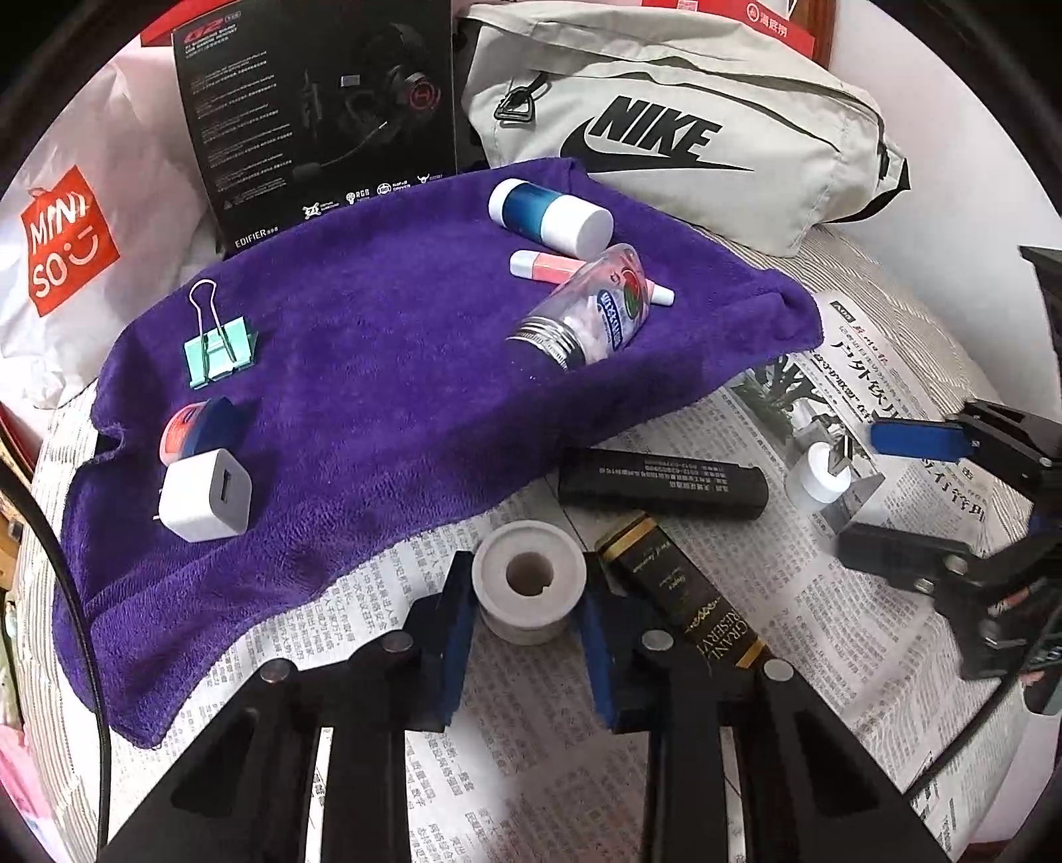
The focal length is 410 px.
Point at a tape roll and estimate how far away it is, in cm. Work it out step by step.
Pixel: (529, 570)
Opposite edges: (475, 554), (574, 606)
Size in the image = sqrt((574 - 475)^2 + (606 - 554)^2) = 112 px
Physical size ≈ 2.8 cm
Depth = focal length * physical size / size in the image = 410 * 2.8 / 112 = 10.2 cm
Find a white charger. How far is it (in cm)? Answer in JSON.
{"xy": [204, 502], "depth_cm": 10.5}
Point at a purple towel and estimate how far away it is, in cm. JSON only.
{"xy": [389, 399], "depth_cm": 16.0}
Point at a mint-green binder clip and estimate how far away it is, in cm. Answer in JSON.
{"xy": [216, 354], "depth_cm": 16.4}
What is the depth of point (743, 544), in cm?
13.3
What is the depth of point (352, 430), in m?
0.15
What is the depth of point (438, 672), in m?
0.07
